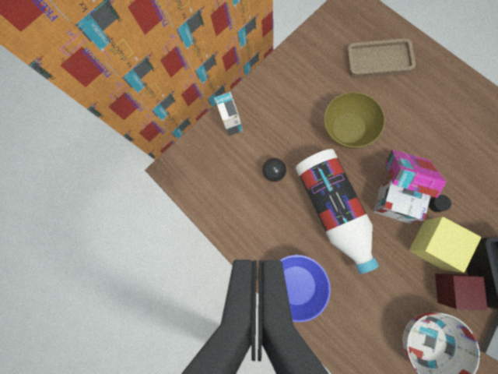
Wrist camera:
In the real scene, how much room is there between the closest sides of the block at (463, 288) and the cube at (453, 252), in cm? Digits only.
0.5
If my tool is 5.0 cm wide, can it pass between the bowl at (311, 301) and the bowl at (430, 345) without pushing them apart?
Yes.
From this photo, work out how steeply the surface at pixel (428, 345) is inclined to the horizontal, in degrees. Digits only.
0
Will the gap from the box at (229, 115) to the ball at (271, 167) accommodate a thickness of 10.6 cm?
No.
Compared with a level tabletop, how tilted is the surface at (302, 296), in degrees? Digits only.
0
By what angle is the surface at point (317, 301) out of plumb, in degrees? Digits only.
29
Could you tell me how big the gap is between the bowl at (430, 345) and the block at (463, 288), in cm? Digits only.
1.1
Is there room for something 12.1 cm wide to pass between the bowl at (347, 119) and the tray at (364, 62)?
No.
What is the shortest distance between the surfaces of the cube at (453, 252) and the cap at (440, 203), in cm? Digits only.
2.0
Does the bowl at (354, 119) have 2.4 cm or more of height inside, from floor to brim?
Yes.
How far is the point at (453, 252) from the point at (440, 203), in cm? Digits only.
8.1
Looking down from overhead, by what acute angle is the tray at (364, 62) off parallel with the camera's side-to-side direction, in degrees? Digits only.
2
